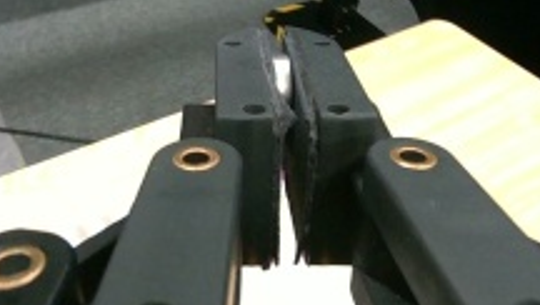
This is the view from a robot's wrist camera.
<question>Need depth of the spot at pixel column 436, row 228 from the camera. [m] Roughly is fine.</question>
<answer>0.06 metres</answer>
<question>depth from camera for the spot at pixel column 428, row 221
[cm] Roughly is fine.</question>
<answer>7 centimetres</answer>
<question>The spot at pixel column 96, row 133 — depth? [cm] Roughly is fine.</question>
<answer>139 centimetres</answer>
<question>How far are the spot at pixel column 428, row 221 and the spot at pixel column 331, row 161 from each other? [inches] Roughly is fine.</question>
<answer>1 inch</answer>
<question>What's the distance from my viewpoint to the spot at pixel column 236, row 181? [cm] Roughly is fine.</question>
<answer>7 centimetres</answer>
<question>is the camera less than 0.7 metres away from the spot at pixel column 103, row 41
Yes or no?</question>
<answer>No</answer>
